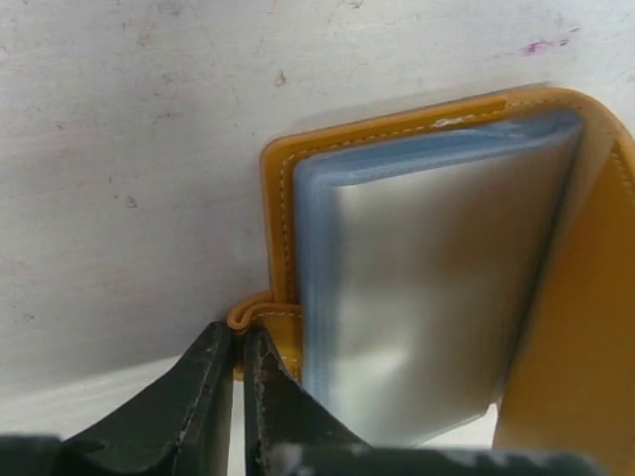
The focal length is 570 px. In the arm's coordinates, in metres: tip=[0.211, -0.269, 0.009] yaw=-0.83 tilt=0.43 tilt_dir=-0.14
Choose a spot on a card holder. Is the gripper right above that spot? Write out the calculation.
Card holder: pixel (621, 283)
Where the gripper would land: (234, 328)
Gap right in the image ≈ 0.069 m
Gap up in the image ≈ 0.031 m
Image right, in the arm's axes = (cos(yaw), sin(yaw)) = (cos(-0.83), sin(-0.83)) = (0.675, -0.738)
Image up, in the arm's axes = (-sin(yaw), cos(yaw)) = (0.738, 0.675)
Move = gap right × image right + gap up × image up = 0.069 × (0.675, -0.738) + 0.031 × (0.738, 0.675) = (0.069, -0.030) m
Target = tip + move = (0.211, -0.269) + (0.069, -0.030) = (0.280, -0.299) m
Distance to move = √(0.069² + (-0.030)²) = 0.075 m
Lined up (within 0.02 m)? 0.075 ≥ 0.02, so no
